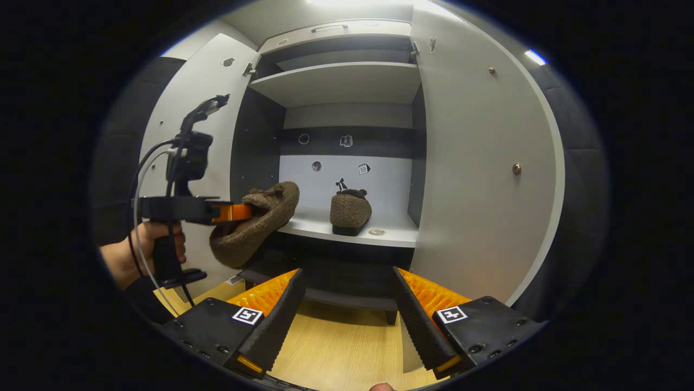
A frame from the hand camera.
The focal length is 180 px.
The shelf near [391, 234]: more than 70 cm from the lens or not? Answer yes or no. No.
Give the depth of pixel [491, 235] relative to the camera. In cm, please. 10.0 cm.
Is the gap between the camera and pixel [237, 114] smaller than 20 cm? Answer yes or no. No.
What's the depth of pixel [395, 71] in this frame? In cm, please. 30.4 cm.
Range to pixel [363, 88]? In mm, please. 427 mm.
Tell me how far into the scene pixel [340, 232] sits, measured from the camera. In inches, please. 13.4 in.
